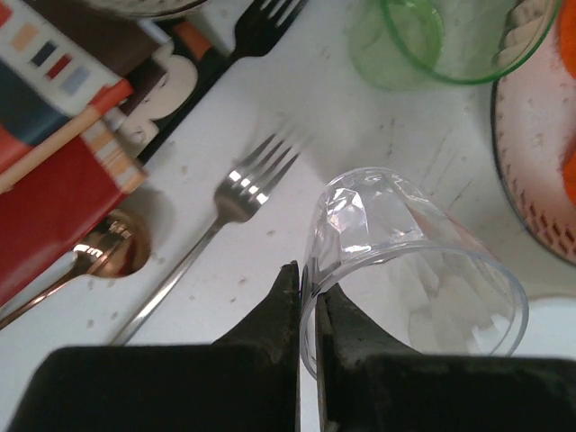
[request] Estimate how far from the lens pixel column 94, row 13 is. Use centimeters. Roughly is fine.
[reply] 16 cm
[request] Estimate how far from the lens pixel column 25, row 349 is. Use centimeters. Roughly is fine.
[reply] 21 cm
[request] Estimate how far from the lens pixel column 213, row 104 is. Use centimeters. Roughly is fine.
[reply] 20 cm
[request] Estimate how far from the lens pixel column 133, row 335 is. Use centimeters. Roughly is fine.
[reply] 22 cm
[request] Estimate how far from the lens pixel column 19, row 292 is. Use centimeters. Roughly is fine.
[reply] 19 cm
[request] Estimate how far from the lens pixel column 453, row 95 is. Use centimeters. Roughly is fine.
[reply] 21 cm
